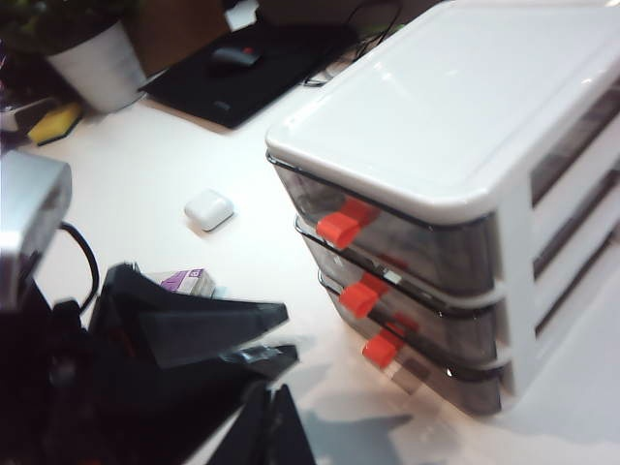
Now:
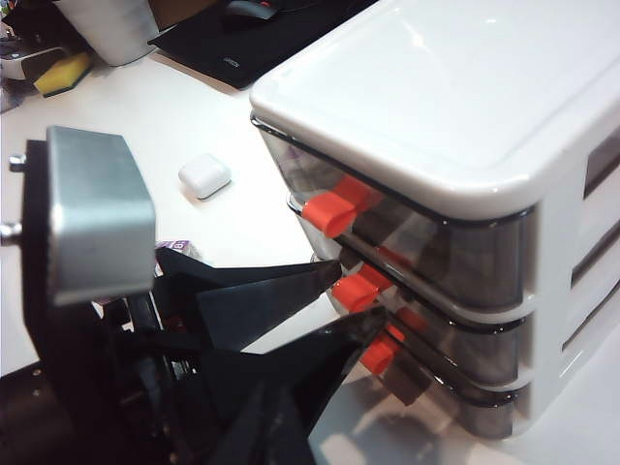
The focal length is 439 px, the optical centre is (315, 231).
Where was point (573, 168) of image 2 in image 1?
[519, 182]
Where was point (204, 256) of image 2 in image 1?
[217, 282]
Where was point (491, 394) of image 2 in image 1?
[478, 373]
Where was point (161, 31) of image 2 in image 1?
[148, 78]
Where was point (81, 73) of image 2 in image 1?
[73, 121]
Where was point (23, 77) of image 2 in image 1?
[16, 128]
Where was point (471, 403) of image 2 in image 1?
[462, 381]
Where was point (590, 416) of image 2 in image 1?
[566, 390]
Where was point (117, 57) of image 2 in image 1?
[108, 105]
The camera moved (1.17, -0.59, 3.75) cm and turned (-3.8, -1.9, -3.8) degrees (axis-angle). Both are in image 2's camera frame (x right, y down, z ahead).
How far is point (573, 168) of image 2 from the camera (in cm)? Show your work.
Match in image 1: (519, 182)
Lens distortion: small
Corrected for the turn = (519, 182) rotated by (3.8, 1.9, 3.8) degrees = (543, 166)
Parallax in x = 543 - 573 = -30 px
Pixels from centre = 543 - 315 = 228 px
Depth = (focal length * move right - pixels from centre * move ahead) / parallax = (439 * 1.17 - 228 * 3.75) / (-30) = (513.63 - 855) / (-30) = -341.37 / (-30) = 11.4 cm
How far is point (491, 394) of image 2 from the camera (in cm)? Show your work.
Match in image 1: (478, 373)
Lens distortion: small
Corrected for the turn = (478, 373) rotated by (3.8, 1.9, 3.8) degrees = (483, 354)
Parallax in y = 354 - 394 = -40 px
Pixels from centre = 354 - 231 = 123 px
Depth = (focal length * move down - pixels from centre * move ahead) / parallax = (439 * (-0.59) - 123 * 3.75) / (-40) = (-259.01 - 461.25) / (-40) = -720.26 / (-40) = 18.0 cm
